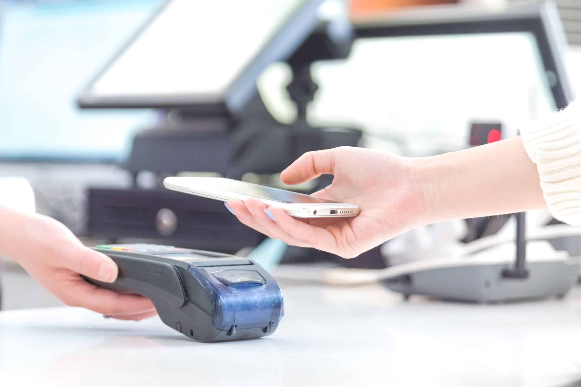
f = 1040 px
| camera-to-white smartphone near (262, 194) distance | 79.1cm. |
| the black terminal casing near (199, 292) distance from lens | 74.2cm. |
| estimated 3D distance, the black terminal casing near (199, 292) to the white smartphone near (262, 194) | 9.7cm. |
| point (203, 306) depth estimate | 73.9cm. |
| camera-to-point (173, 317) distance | 76.9cm. |
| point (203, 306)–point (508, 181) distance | 24.8cm. |
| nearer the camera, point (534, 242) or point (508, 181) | Point (508, 181). |
